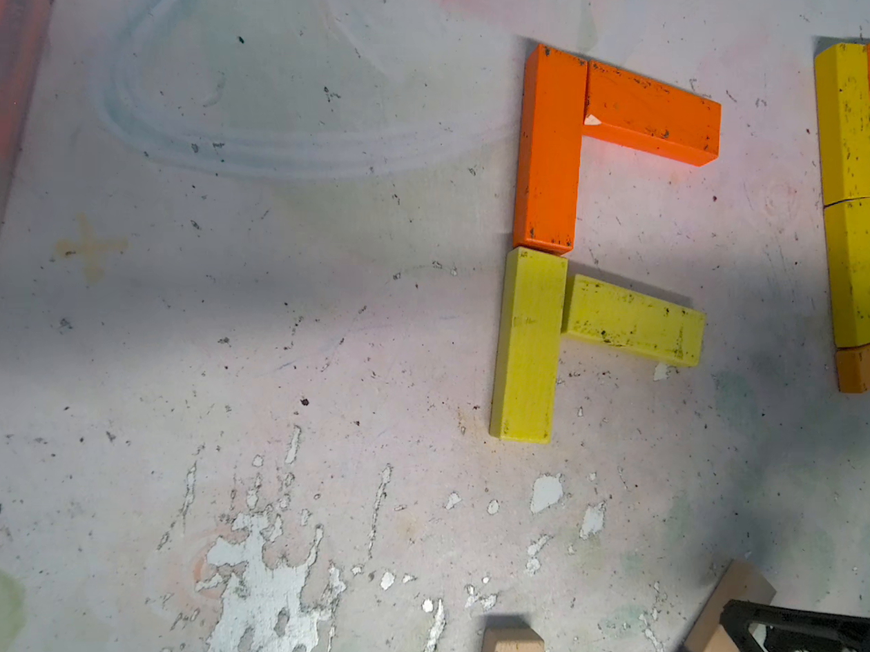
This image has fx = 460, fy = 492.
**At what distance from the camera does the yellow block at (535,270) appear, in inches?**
around 9.1 in

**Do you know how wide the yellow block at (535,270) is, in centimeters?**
around 3.2 cm

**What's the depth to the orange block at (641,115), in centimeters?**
around 24.8 cm

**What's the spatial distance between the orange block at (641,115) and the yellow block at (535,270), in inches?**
around 4.0 in

